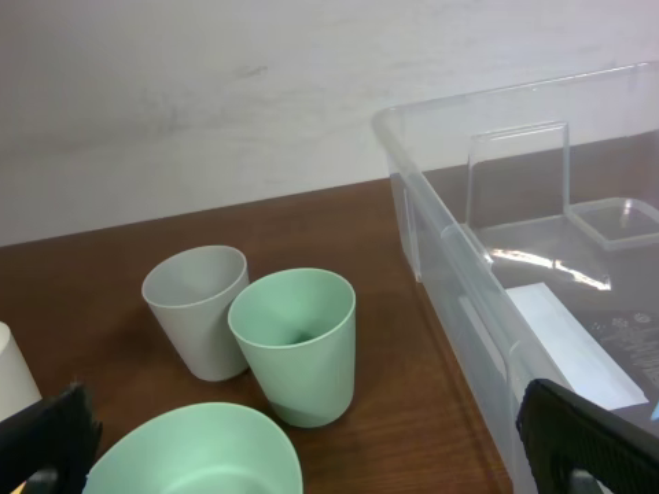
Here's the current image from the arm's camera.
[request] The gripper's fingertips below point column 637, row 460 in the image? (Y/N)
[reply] N.
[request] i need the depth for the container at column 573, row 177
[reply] Around 0.439 metres.
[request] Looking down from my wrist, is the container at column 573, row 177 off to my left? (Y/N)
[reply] N.
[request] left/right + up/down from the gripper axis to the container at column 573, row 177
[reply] 0.259 metres right, then 0.058 metres down.
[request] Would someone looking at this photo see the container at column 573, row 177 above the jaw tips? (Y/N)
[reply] Y.
